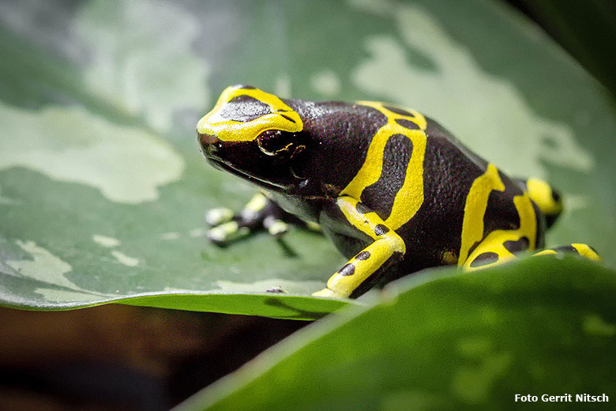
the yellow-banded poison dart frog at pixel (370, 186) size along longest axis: 0.038 m
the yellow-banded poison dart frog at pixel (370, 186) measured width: 0.018 m
